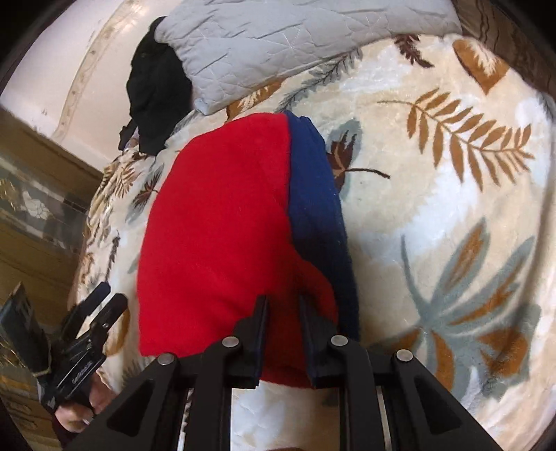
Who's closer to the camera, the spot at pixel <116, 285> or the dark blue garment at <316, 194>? dark blue garment at <316, 194>
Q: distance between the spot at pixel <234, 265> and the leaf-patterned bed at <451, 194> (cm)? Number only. 17.1
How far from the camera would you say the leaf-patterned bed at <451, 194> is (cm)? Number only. 12.2
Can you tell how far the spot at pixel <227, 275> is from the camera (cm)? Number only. 13.8
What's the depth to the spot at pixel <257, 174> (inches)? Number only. 6.4
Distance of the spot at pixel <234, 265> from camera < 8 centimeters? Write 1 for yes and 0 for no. 0
